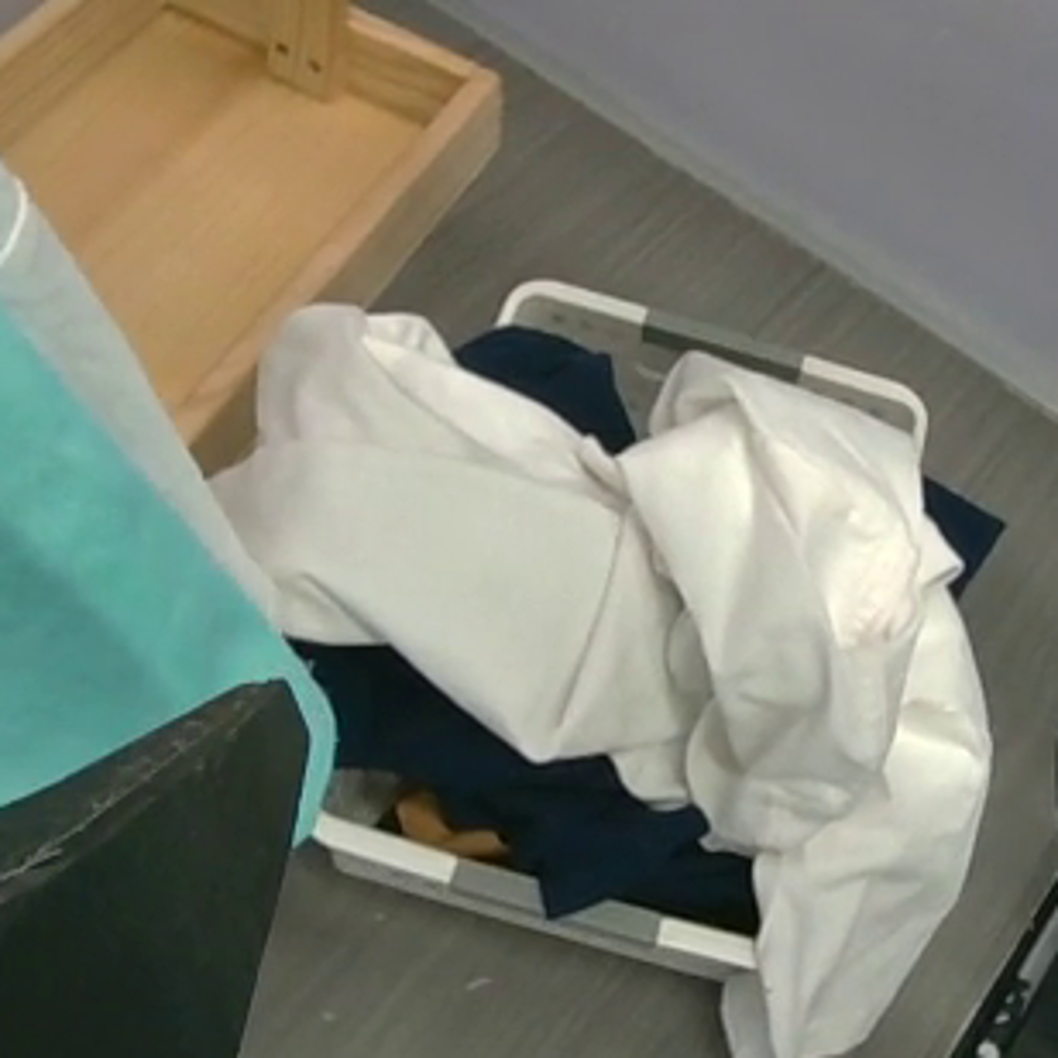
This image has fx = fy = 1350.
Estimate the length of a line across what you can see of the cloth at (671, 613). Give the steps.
Physical size ≈ 33.3 cm
Endpoints: (387, 316), (950, 904)
Apparent size = sqrt((950 - 387)^2 + (904 - 316)^2) = 814 px
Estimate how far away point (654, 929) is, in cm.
49.8
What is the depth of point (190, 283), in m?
0.711
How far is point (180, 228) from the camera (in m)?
0.729
